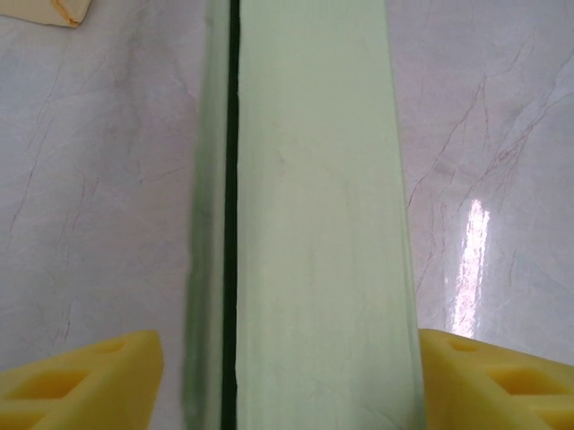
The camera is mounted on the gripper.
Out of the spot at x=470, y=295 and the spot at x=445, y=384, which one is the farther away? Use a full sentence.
Between the spot at x=445, y=384 and the spot at x=470, y=295, the one that lies farther from the camera is the spot at x=470, y=295.
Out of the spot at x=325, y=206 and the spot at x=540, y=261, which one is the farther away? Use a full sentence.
Between the spot at x=540, y=261 and the spot at x=325, y=206, the one that lies farther from the camera is the spot at x=540, y=261.
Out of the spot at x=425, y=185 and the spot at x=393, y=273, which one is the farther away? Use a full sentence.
Between the spot at x=393, y=273 and the spot at x=425, y=185, the one that lies farther from the camera is the spot at x=425, y=185.
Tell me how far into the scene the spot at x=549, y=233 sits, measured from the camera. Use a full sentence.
From the lens, the spot at x=549, y=233 is about 17.7 centimeters away.
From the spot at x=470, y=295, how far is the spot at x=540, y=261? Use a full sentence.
Measured in 3D, the distance from the spot at x=470, y=295 to the spot at x=540, y=261 is 4.1 centimeters.
